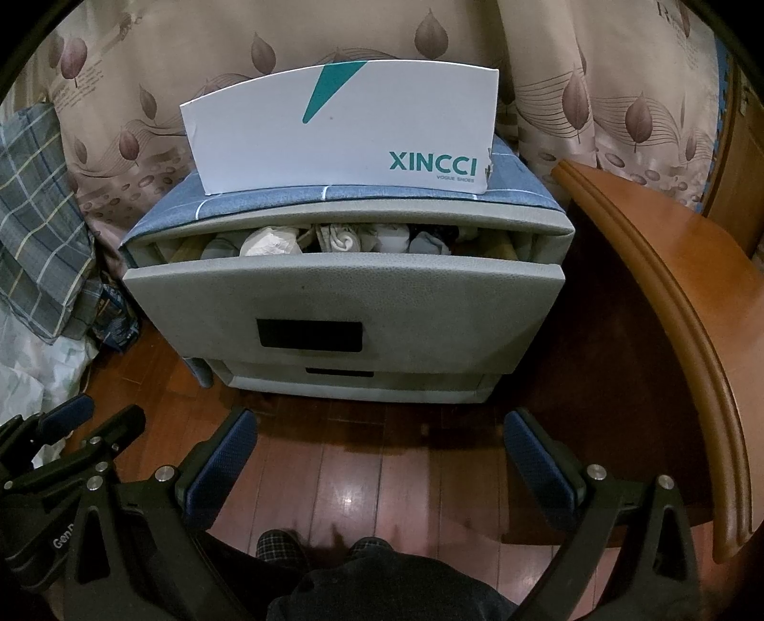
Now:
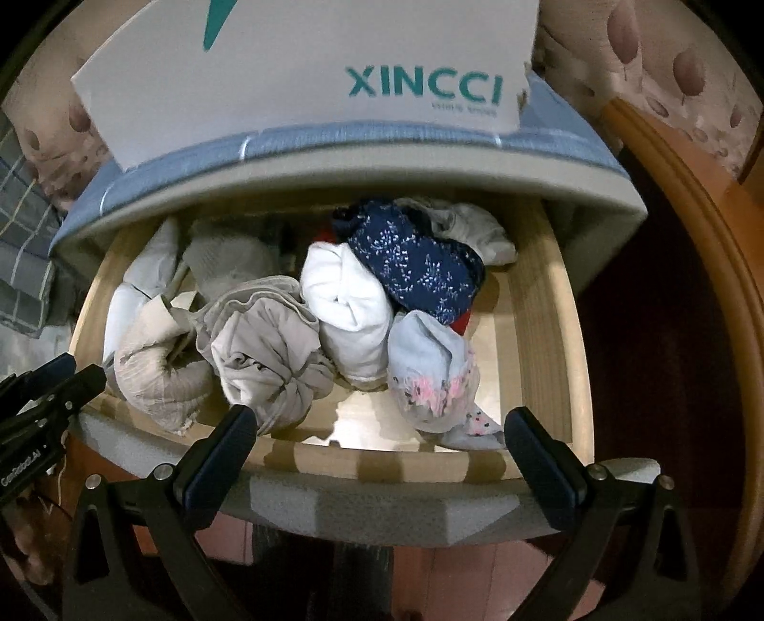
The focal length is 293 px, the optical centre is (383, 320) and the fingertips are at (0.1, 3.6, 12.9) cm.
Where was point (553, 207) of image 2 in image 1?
[517, 240]
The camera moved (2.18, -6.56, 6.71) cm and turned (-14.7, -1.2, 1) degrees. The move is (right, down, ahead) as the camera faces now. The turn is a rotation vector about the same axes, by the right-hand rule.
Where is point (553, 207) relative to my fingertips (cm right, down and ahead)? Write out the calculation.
Match in image 1: (517, 240)
Lens distortion: too large to triangulate
Estimated depth ~ 16.9 cm
Right of the camera ~ 11.9 cm
Down from the camera ~ -7.9 cm
From the fingertips = (right, down, depth) - fingertips = (11.9, -7.9, 16.9) - (0.1, 3.6, 12.9) = (11.8, -11.5, 4.0) cm
Between the fingers? no
